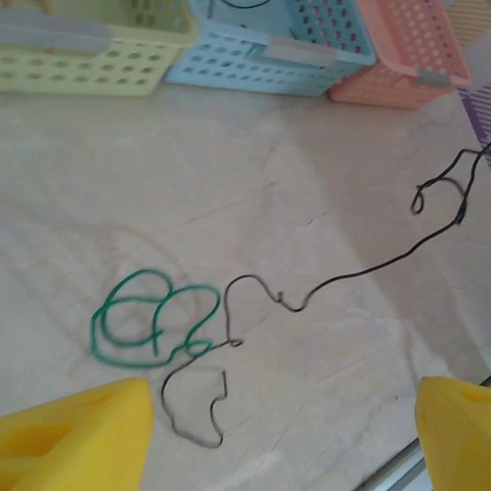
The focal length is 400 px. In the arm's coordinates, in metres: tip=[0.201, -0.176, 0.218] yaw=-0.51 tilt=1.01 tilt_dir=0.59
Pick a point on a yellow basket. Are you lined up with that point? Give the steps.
Yellow basket: at (39, 46)
Going straight down, the gripper lands at: (91, 409)
Offset right in the picture ≈ -0.073 m
Offset up in the picture ≈ 0.184 m
Picture right, in the arm's axes = (cos(yaw), sin(yaw)) = (cos(-0.51), sin(-0.51)) = (0.873, -0.488)
Picture up, in the arm's axes = (-sin(yaw), cos(yaw)) = (0.488, 0.873)
Move = offset right × picture right + offset up × picture up = -0.073 × (0.873, -0.488) + 0.184 × (0.488, 0.873) = (0.026, 0.196) m
Target = tip + move = (0.201, -0.176) + (0.026, 0.196) = (0.227, 0.020) m
Distance to move = √(0.026² + 0.196²) = 0.198 m
Lined up (within 0.02 m)? 0.198 ≥ 0.02, so no
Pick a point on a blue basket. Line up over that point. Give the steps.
Blue basket: at (282, 46)
Going straight down, the gripper lands at: (91, 409)
Offset right in the picture ≈ 0.080 m
Offset up in the picture ≈ 0.268 m
Picture right, in the arm's axes = (cos(yaw), sin(yaw)) = (cos(-0.51), sin(-0.51)) = (0.873, -0.488)
Picture up, in the arm's axes = (-sin(yaw), cos(yaw)) = (0.488, 0.873)
Move = offset right × picture right + offset up × picture up = 0.080 × (0.873, -0.488) + 0.268 × (0.488, 0.873) = (0.201, 0.195) m
Target = tip + move = (0.201, -0.176) + (0.201, 0.195) = (0.402, 0.019) m
Distance to move = √(0.201² + 0.195²) = 0.280 m
Lined up to begin with (within 0.02 m)? 0.280 ≥ 0.02, so no
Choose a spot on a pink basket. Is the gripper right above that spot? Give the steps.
Pink basket: at (416, 76)
Going straight down, the gripper lands at: (91, 409)
Offset right in the picture ≈ 0.261 m
Offset up in the picture ≈ 0.341 m
Picture right, in the arm's axes = (cos(yaw), sin(yaw)) = (cos(-0.51), sin(-0.51)) = (0.873, -0.488)
Picture up, in the arm's axes = (-sin(yaw), cos(yaw)) = (0.488, 0.873)
Move = offset right × picture right + offset up × picture up = 0.261 × (0.873, -0.488) + 0.341 × (0.488, 0.873) = (0.394, 0.170) m
Target = tip + move = (0.201, -0.176) + (0.394, 0.170) = (0.595, -0.006) m
Distance to move = √(0.394² + 0.170²) = 0.429 m
Lined up (within 0.02 m)? 0.429 ≥ 0.02, so no
